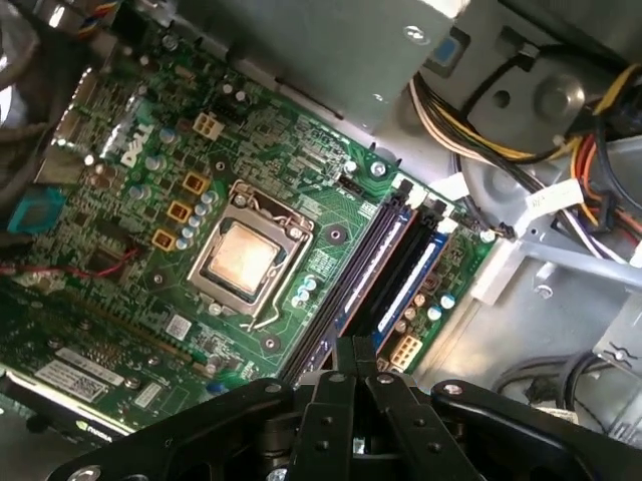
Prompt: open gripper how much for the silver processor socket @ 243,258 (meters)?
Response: About 0.049 meters across.

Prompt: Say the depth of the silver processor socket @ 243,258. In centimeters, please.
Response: Maybe 22.2 centimeters.

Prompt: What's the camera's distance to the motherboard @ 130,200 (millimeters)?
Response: The camera is 224 millimeters from the motherboard @ 130,200.

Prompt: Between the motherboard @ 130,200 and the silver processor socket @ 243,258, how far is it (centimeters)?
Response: Estimated: 7.2 centimeters.

